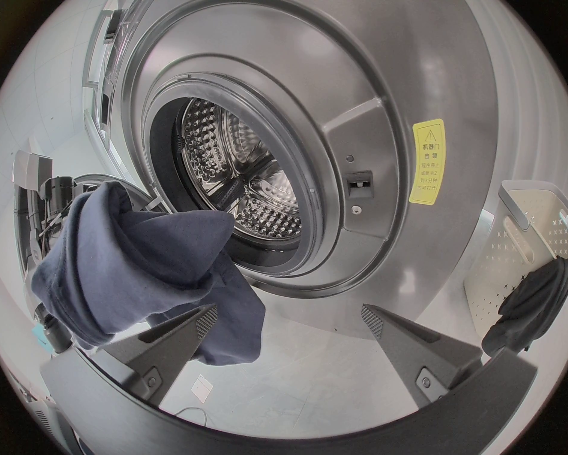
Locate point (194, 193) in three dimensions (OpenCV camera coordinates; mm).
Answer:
(-210, -79, 330)

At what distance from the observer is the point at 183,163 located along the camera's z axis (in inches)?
11.26

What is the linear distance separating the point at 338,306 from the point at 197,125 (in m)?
0.57

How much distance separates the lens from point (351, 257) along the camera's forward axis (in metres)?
0.16

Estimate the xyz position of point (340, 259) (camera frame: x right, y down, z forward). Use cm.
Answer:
(6.4, 3.6, 17.0)

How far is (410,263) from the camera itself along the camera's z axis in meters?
0.12

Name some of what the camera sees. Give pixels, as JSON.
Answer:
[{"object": "basket", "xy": [525, 237]}, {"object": "garment", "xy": [135, 262]}]

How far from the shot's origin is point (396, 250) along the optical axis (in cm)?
11.9

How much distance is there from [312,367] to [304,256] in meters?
0.40

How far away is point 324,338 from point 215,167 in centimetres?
66.3

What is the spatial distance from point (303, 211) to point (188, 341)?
130 millimetres

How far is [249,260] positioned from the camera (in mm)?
310

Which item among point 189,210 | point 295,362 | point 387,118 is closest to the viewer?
point 387,118

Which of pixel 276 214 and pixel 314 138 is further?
pixel 276 214

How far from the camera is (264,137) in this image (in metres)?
0.11

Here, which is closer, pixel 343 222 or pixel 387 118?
pixel 387 118

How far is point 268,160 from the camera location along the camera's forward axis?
18.07 inches

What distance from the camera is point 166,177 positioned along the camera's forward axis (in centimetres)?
25.3
